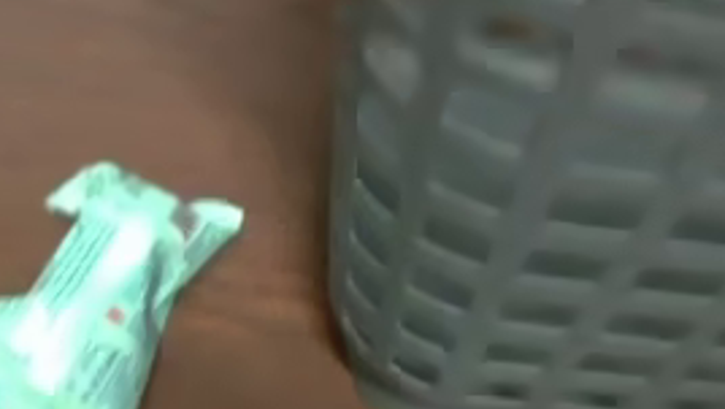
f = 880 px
Operator: Depth reading at pixel x=106, y=20? Round it. Write numbers in words.
Robot: fifty centimetres
Operator: quick q: pixel x=553, y=383 farther from cam than pixel x=139, y=55?
Robot: no
Operator: Determine whether pixel x=225, y=142 is located at a distance greater than 70 centimetres from the camera.
Robot: no
Operator: Say how much deeper pixel x=217, y=82 sits than pixel x=196, y=320. Round it. Write numbers in words.
Robot: twelve centimetres
